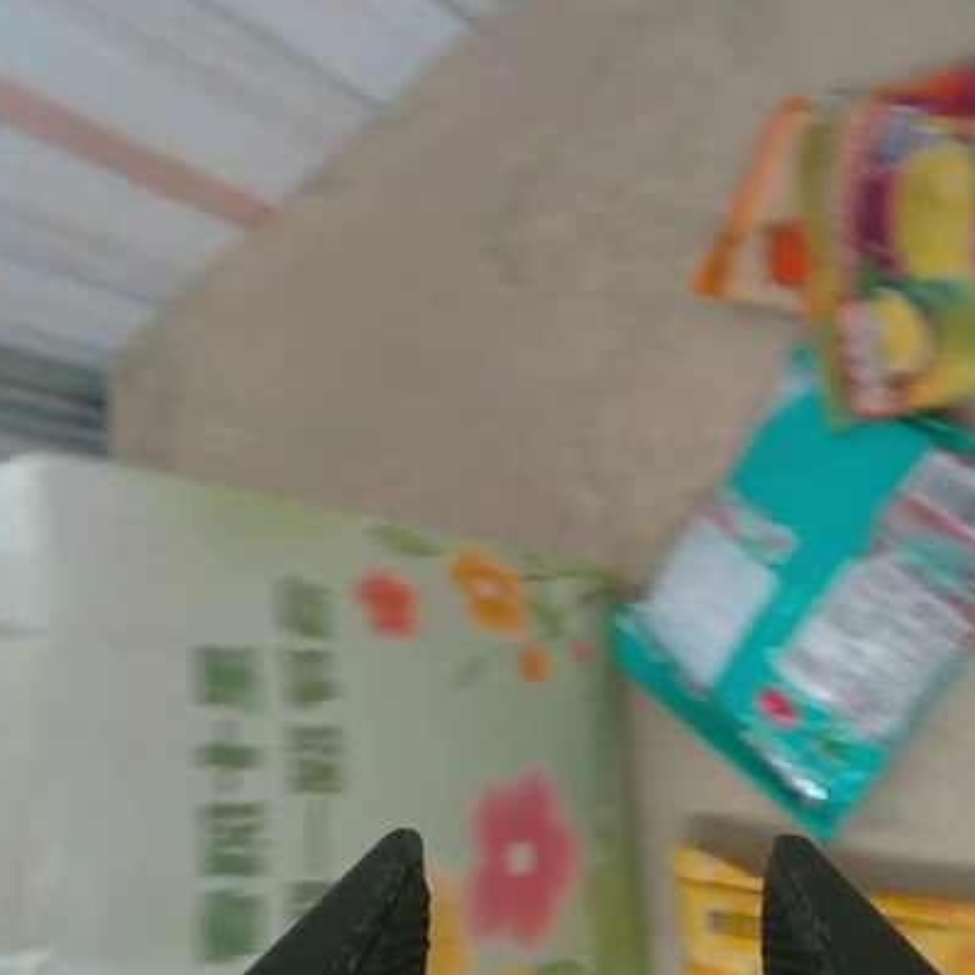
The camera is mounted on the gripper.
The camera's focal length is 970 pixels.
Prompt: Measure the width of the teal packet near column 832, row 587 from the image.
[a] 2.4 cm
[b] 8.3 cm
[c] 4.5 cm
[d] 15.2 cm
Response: d

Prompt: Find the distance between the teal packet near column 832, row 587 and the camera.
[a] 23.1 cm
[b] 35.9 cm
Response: b

